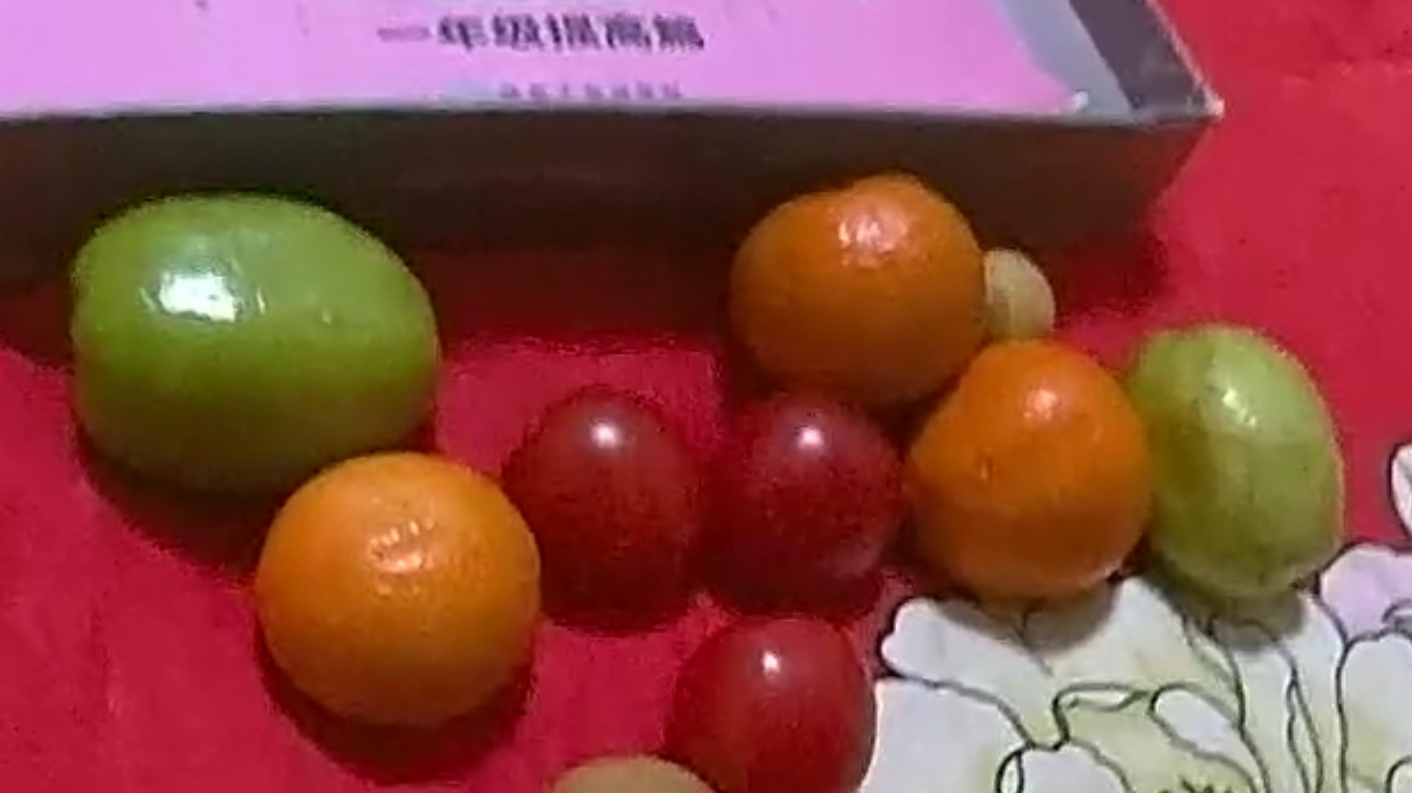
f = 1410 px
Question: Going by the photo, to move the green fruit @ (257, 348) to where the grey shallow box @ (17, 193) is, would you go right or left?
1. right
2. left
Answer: 2

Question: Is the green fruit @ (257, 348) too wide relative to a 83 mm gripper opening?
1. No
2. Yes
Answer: 1

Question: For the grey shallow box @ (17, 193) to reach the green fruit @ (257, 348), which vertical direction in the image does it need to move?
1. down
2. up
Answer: 1

